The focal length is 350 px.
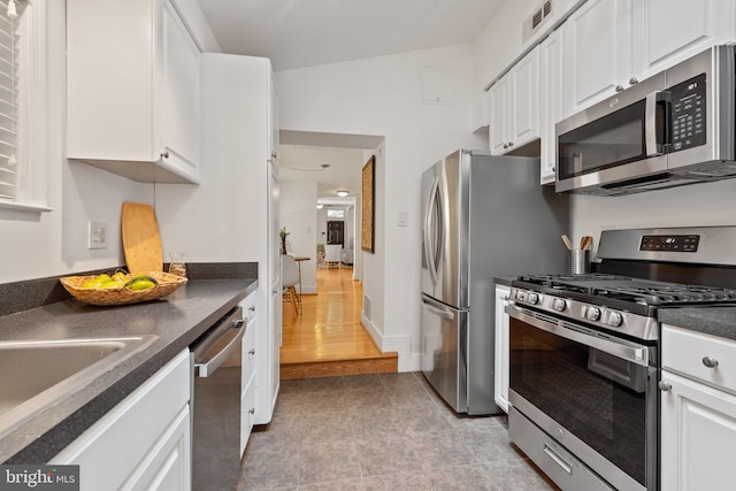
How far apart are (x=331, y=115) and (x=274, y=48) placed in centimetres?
64

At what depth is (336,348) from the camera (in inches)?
123

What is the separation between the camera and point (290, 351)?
3.07 m

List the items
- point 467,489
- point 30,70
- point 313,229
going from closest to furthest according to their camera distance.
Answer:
point 30,70
point 467,489
point 313,229

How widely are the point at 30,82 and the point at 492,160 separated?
7.11 feet

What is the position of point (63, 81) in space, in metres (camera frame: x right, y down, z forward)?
(-1.17, -0.63, 1.34)

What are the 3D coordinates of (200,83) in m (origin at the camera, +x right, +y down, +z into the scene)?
(-0.93, -0.90, 1.94)

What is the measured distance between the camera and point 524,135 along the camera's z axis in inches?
91.3

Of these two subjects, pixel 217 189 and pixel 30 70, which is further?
pixel 217 189

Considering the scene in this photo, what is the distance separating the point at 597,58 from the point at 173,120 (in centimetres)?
205

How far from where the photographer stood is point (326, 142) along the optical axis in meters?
3.19

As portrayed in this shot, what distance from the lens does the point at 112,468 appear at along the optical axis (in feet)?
1.97

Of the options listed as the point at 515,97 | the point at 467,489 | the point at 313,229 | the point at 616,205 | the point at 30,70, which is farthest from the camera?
the point at 313,229

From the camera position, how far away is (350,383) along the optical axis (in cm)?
273

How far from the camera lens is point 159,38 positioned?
1.44 meters

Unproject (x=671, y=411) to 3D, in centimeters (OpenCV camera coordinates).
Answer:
(93, 51, 108)

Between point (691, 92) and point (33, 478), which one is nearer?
point (33, 478)

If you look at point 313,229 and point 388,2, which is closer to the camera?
point 388,2

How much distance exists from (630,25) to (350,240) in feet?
38.8

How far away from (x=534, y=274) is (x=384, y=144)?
1643 mm

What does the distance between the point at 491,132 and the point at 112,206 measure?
8.50ft

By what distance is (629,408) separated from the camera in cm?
119

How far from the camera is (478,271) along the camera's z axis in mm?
2184
